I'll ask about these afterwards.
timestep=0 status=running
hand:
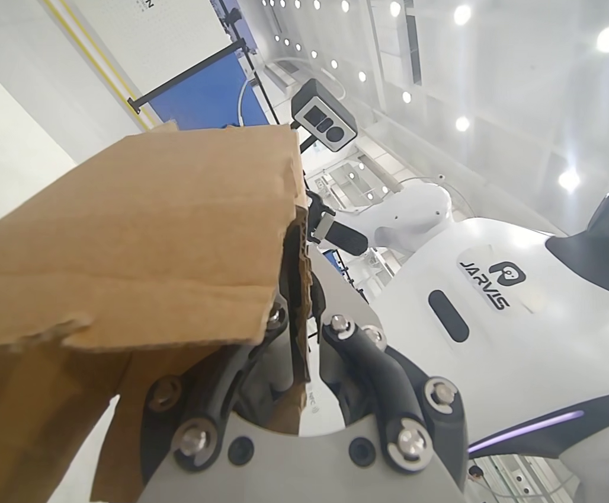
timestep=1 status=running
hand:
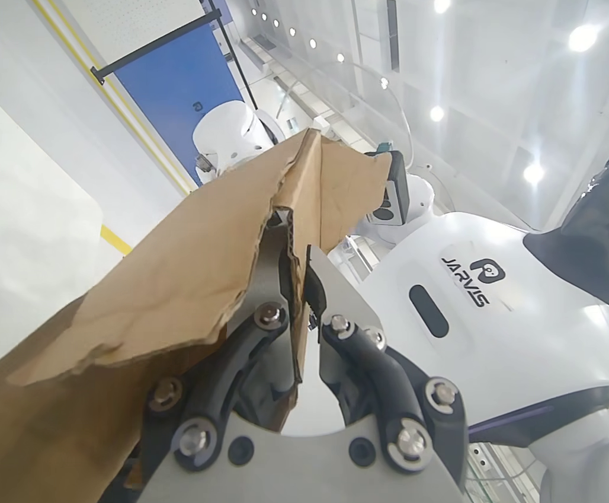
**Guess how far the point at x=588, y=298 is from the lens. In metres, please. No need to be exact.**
roughly 0.3 m

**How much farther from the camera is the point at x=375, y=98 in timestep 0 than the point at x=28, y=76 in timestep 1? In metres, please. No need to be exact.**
4.3 m

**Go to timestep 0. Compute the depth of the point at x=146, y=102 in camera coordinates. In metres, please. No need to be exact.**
roughly 2.5 m

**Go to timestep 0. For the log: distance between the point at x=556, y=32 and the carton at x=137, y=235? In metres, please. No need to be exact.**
roughly 4.7 m

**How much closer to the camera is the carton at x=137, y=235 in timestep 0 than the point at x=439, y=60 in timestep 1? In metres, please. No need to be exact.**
4.0 m

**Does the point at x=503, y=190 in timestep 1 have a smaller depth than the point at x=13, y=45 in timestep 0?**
no

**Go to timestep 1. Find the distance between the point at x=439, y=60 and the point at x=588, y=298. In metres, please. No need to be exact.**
roughly 5.1 m

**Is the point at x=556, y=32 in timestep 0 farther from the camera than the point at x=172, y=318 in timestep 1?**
yes

